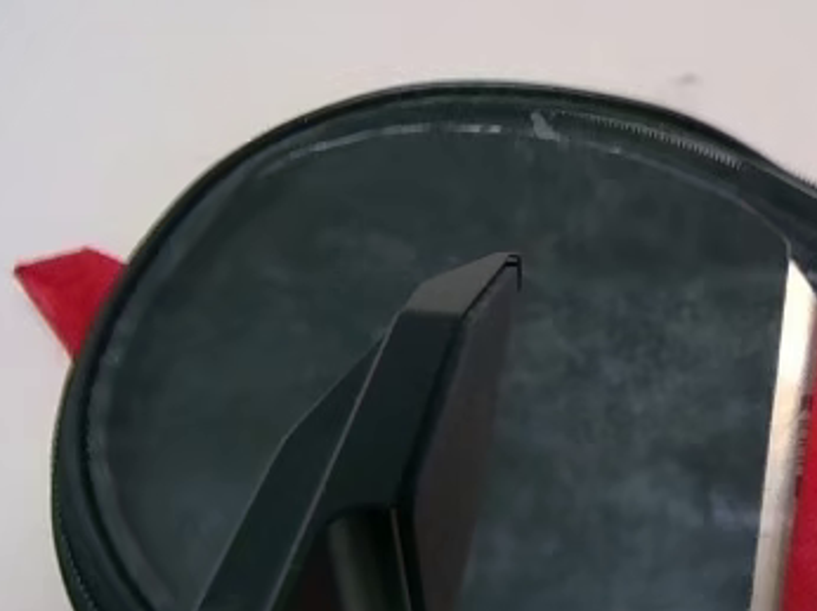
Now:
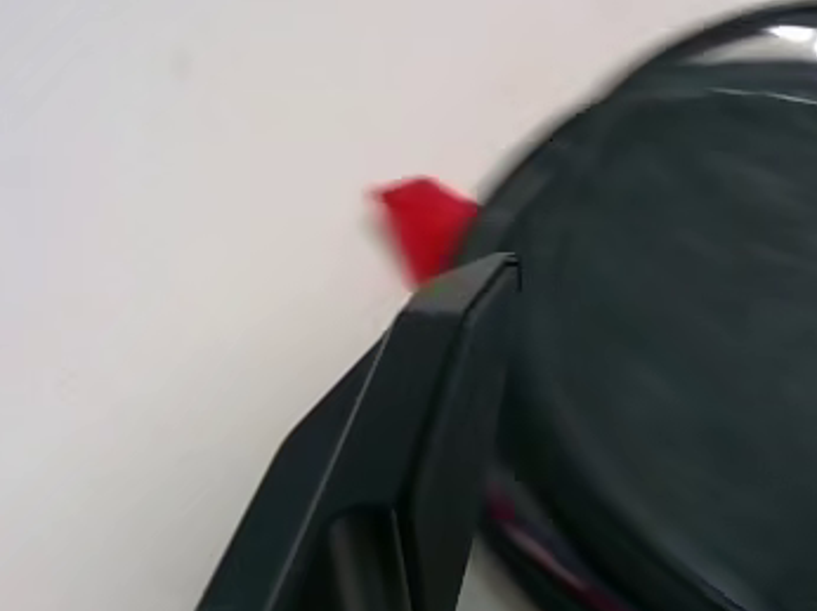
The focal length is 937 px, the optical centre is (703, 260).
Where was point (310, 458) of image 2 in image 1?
on the gripper
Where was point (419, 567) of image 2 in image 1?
on the gripper
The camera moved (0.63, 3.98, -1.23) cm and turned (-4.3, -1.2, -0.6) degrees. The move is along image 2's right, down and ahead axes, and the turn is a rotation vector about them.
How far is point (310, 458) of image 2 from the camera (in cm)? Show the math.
In image 1: it moves with the camera, so can't triangulate
Depth by eye: about 8.2 cm
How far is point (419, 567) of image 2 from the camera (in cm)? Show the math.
In image 1: it moves with the camera, so can't triangulate
Depth by eye: about 8.2 cm
